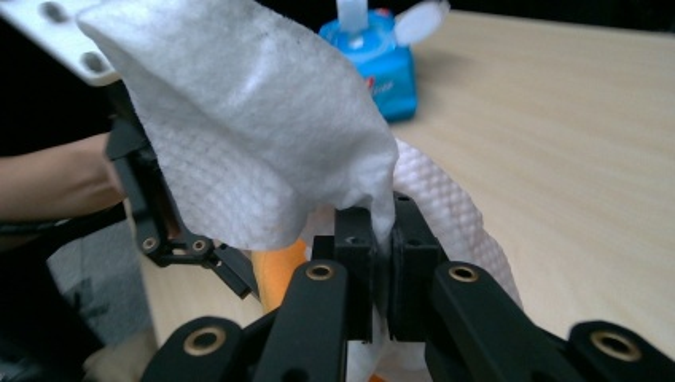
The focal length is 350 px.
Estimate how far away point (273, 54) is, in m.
0.077
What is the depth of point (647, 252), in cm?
22.3
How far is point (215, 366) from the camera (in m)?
0.048
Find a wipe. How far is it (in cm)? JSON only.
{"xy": [266, 126], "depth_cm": 7.9}
